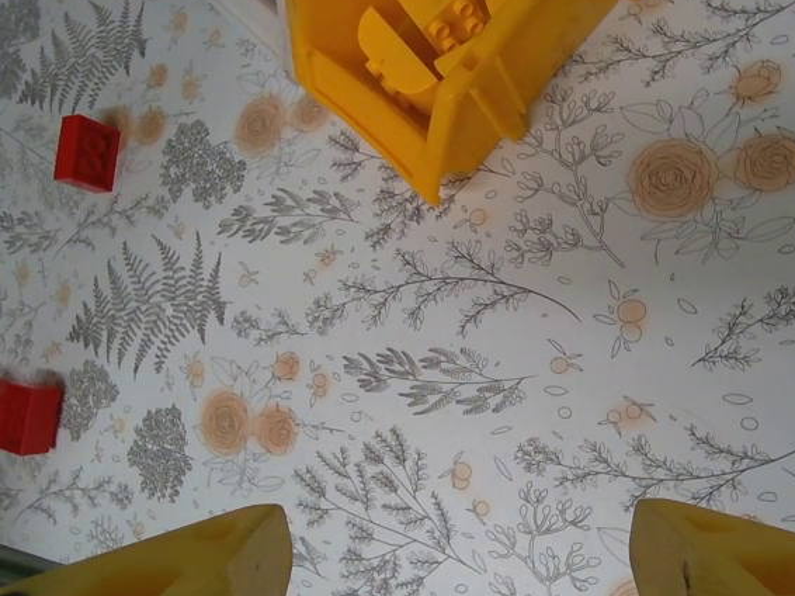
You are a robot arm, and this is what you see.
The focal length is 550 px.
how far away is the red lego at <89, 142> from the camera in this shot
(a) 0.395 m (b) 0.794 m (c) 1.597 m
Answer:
(a)
